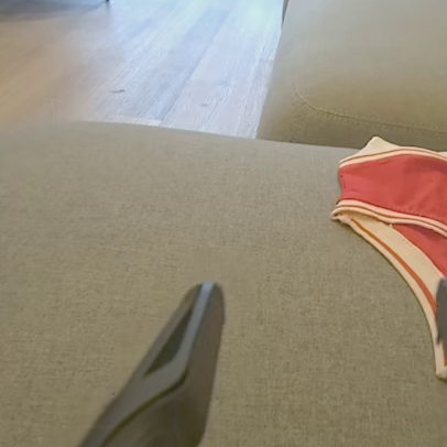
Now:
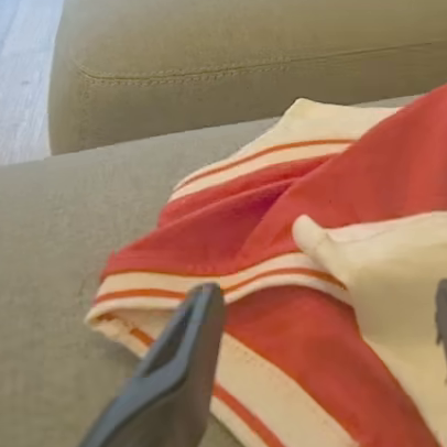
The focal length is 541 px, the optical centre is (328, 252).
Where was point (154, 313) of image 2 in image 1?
[385, 212]
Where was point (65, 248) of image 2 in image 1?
[329, 181]
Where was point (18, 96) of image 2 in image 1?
[197, 112]
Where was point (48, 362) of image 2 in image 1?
[330, 220]
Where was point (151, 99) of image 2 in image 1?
[344, 132]
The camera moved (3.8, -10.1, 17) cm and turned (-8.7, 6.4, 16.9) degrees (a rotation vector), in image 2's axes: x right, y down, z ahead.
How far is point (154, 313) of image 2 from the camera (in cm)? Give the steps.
Match in image 1: (385, 212)
Lens distortion: small
Without the rotation = (385, 212) rotated by (8.7, -6.4, -16.9) degrees = (299, 123)
Parallax in y = 123 - 313 = -190 px
Pixels from centre = 123 - 252 = -129 px
Depth = (focal length × move down - pixels from centre × move ahead) / parallax = (541 × (-10.1) - (-129) × 17) / (-190) = (-5464.1 - (-2193)) / (-190) = -3271.1 / (-190) = 17.2 cm
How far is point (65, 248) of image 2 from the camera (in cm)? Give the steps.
Match in image 1: (329, 181)
Lens distortion: small
Without the rotation = (329, 181) rotated by (8.7, -6.4, -16.9) degrees = (234, 107)
Parallax in x = 234 - 65 = 169 px
Pixels from centre = 234 - 328 = -94 px
Depth = (focal length × move right - pixels from centre × move ahead) / parallax = (541 × 3.8 - (-94) × 17) / 169 = (2055.8 - (-1598)) / 169 = 3653.8 / 169 = 21.6 cm
